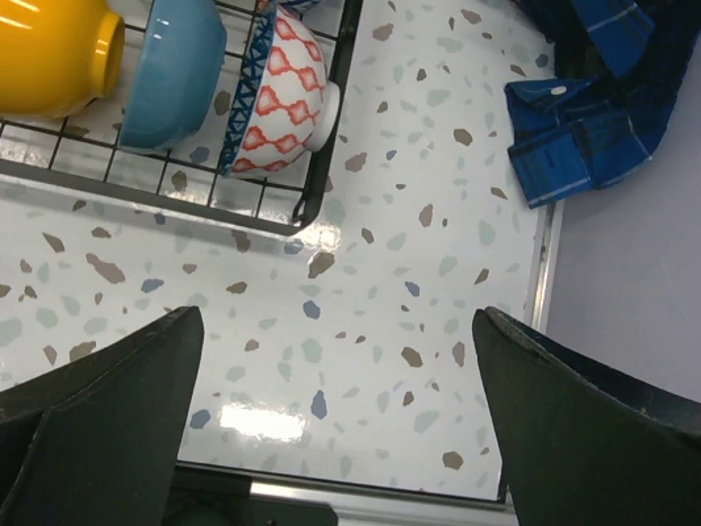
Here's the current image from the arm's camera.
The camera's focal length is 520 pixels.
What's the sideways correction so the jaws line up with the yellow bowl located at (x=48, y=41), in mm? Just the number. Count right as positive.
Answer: -157
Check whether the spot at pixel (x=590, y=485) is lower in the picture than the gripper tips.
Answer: yes
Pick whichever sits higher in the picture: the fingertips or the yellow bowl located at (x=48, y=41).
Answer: the yellow bowl located at (x=48, y=41)
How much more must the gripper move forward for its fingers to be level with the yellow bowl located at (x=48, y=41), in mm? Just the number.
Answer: 182
